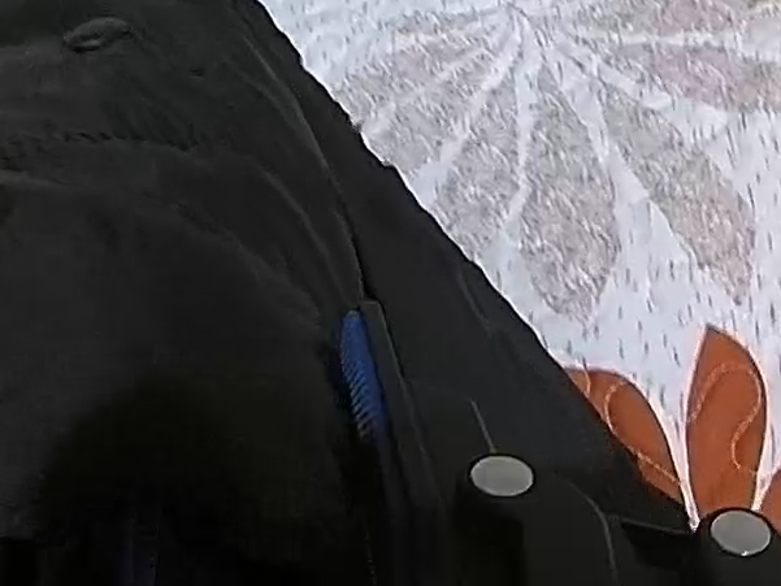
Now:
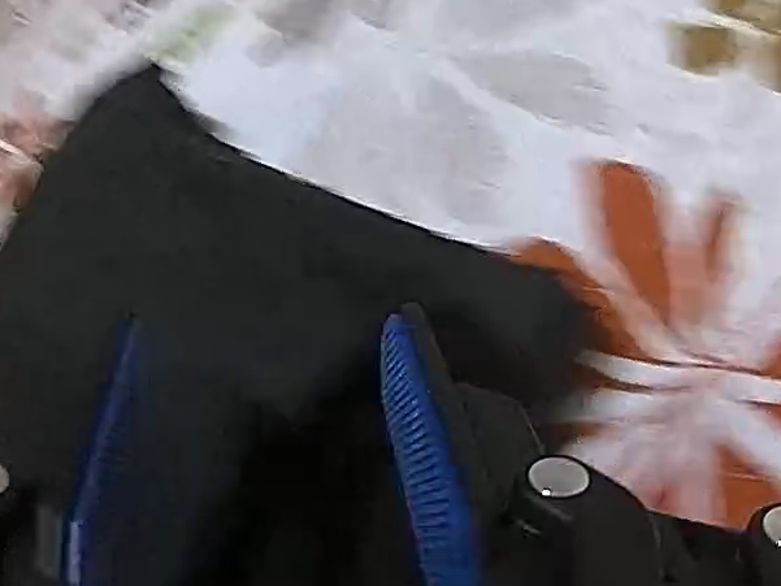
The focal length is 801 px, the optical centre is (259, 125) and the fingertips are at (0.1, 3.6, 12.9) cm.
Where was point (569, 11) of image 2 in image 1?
[743, 114]
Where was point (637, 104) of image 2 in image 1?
[780, 288]
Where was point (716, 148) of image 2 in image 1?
out of view
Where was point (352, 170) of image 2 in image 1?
[421, 146]
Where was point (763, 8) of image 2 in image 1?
out of view
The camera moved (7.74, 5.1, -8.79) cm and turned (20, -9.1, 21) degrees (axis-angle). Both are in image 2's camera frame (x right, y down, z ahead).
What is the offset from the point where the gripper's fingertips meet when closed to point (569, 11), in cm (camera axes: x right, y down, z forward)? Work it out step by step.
Same point in image 1: (743, 114)
Lens distortion: too large to triangulate
Depth ≈ 29.0 cm
Right of the camera ≈ 12.0 cm
Down from the camera ≈ -4.4 cm
From the fingertips = (right, down, depth) − fingertips = (12.0, -4.4, 29.0) − (0.1, 3.6, 12.9) = (11.9, -8.0, 16.1) cm
Between the fingers? no
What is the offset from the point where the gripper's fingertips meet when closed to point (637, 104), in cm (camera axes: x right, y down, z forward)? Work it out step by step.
Same point in image 1: (780, 288)
Lens distortion: too large to triangulate
Depth ≈ 23.9 cm
Right of the camera ≈ 12.3 cm
Down from the camera ≈ -0.7 cm
From the fingertips = (right, down, depth) − fingertips = (12.3, -0.7, 23.9) − (0.1, 3.6, 12.9) = (12.2, -4.3, 11.0) cm
Between the fingers? no
